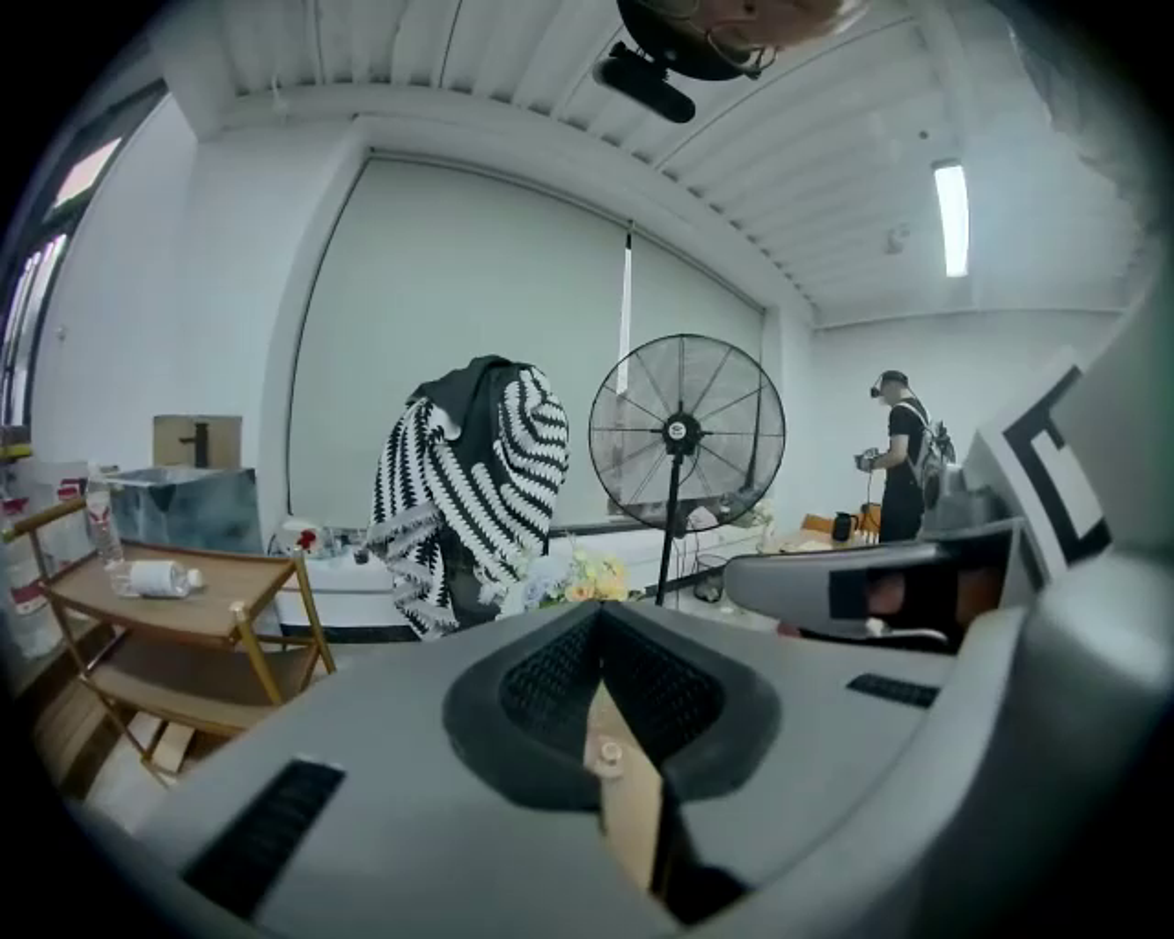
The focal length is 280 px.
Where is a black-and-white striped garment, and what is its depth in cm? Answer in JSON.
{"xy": [490, 485], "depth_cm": 73.2}
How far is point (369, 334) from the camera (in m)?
0.990
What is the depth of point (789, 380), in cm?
224.1
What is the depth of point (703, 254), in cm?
173.0
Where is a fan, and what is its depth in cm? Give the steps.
Pixel: (686, 419)
Edges: (620, 505), (754, 361)
Size in pixels = sqrt((754 - 620)^2 + (505 - 361)^2) = 197 px
Real size ≈ 76.2 cm
Depth = focal length * real size / size in pixels = 280 * 76.2 / 197 = 108.3 cm
